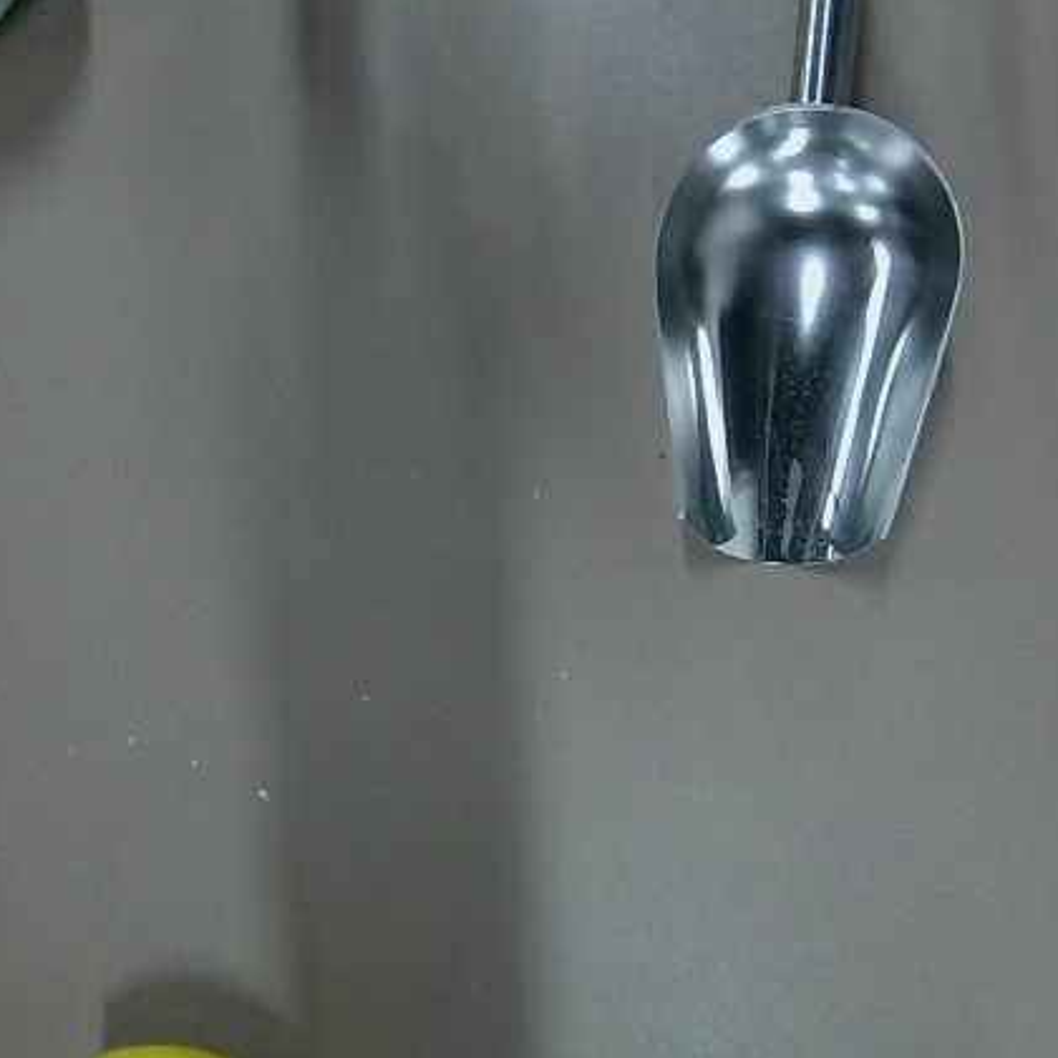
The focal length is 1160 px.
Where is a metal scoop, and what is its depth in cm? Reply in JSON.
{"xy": [809, 265], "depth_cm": 37.0}
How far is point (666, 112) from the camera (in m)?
0.407
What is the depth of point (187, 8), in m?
0.419
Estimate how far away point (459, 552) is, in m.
0.405
